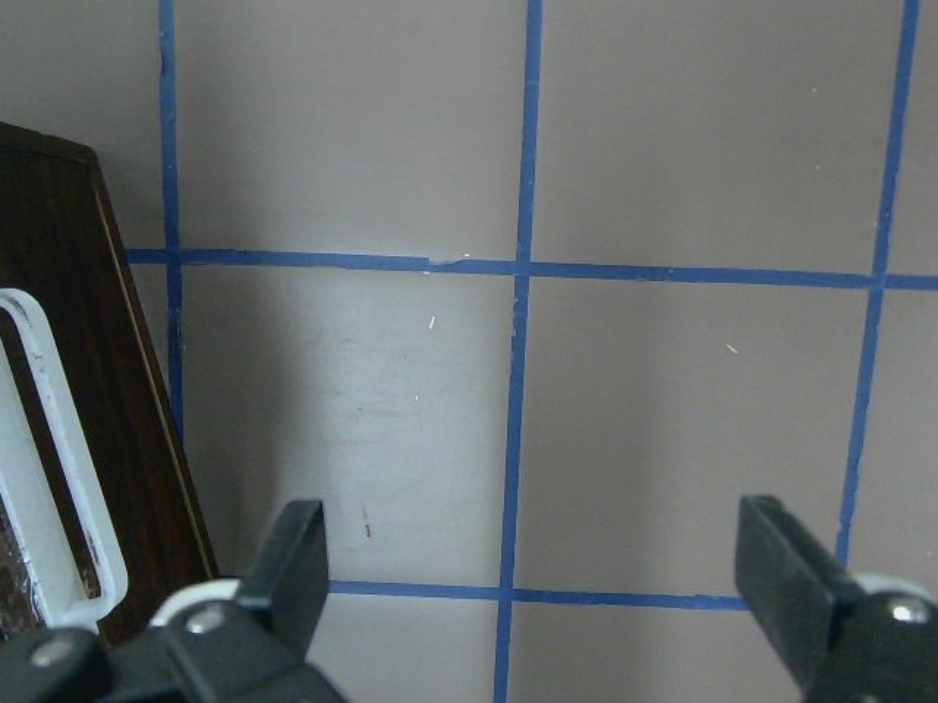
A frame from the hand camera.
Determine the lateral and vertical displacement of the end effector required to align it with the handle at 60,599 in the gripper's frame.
left: 8.4in, then down: 4.4in
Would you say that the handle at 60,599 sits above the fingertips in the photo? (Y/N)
N
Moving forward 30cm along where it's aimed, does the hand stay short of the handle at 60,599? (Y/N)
N
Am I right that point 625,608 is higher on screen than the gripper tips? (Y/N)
N
